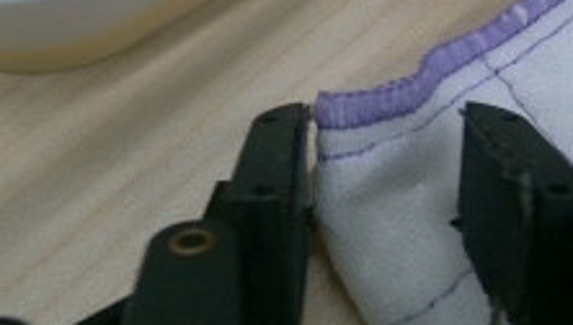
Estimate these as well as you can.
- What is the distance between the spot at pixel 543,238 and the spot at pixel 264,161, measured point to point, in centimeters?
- 3.7 cm.
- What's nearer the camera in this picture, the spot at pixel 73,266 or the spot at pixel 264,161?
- The spot at pixel 264,161.
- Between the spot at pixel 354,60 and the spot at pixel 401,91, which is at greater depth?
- The spot at pixel 354,60.
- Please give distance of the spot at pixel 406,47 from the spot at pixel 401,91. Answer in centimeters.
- 3.3 cm.
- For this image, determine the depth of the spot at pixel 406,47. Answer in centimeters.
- 13.0 cm.
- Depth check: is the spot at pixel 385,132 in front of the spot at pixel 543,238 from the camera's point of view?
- No.
